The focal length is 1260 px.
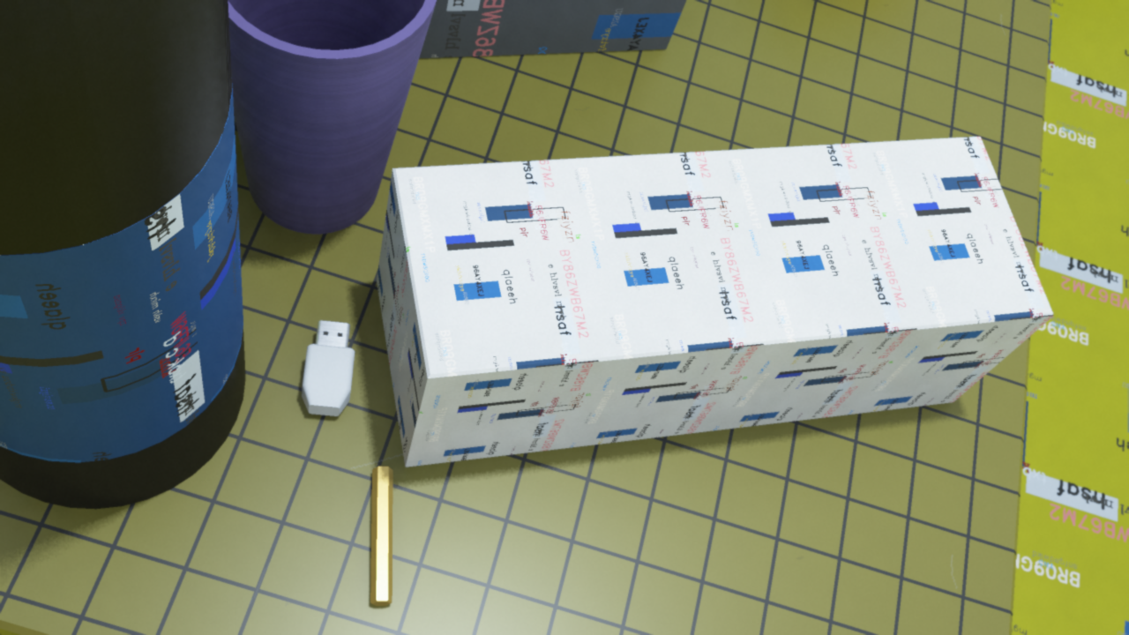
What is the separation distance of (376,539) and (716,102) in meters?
0.23

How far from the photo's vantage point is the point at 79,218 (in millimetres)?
249

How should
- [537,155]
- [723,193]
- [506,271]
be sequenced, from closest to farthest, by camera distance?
[506,271]
[723,193]
[537,155]

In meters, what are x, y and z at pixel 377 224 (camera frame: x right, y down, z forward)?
(-0.067, -0.034, 0.454)

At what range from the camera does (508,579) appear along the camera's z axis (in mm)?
402

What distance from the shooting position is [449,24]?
0.48 meters

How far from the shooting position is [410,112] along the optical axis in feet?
1.57

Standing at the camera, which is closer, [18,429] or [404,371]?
[18,429]

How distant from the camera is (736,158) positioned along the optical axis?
410 mm

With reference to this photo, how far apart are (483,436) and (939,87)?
0.889 ft

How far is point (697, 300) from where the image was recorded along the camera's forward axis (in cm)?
38.1

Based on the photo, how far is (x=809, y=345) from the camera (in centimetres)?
38.7

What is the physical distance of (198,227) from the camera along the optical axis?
28.7 cm

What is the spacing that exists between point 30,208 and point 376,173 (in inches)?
7.62

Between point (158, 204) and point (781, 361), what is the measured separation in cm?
20.5

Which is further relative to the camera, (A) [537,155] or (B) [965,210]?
(A) [537,155]

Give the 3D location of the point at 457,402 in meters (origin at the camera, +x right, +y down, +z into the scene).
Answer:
(-0.032, 0.025, 0.372)
